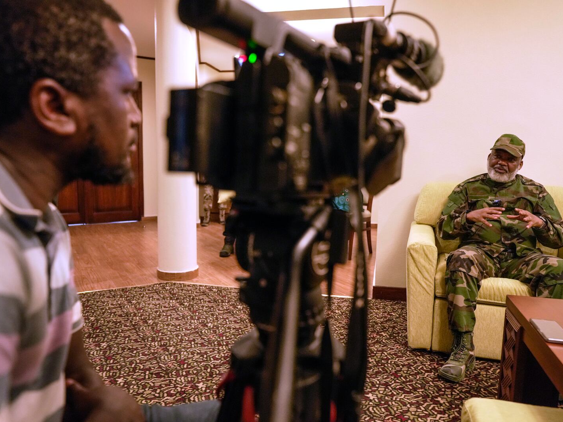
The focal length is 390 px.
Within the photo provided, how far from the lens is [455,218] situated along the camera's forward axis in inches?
93.8

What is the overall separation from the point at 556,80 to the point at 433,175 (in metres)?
1.05

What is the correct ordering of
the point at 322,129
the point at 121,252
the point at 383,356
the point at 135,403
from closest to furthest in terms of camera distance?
the point at 322,129
the point at 135,403
the point at 383,356
the point at 121,252

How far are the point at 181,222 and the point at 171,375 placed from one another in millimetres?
1499

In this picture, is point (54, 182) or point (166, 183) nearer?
point (54, 182)

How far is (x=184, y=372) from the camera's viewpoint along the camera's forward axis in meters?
1.83

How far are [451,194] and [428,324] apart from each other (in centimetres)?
92

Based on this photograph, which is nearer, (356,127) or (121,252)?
(356,127)

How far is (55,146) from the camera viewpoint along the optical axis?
527mm

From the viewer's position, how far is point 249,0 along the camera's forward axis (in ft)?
11.4

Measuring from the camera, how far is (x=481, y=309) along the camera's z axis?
80.2 inches

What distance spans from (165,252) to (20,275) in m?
2.79

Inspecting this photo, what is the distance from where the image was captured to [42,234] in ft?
1.74

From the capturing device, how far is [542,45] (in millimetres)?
2730

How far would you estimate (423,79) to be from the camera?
569 millimetres

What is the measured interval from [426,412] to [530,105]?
2.29 m

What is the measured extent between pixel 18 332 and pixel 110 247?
427cm

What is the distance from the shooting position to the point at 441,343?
6.96 feet

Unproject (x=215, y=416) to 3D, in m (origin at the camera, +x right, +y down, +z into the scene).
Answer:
(-0.13, 0.41, 0.78)

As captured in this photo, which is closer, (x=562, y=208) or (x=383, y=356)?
(x=383, y=356)

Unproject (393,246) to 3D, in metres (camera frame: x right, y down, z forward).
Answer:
(0.86, 0.27, 2.97)

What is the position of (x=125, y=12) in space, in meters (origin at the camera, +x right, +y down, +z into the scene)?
(-1.71, -2.18, 4.26)

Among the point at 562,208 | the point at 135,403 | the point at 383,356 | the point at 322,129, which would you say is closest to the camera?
the point at 322,129
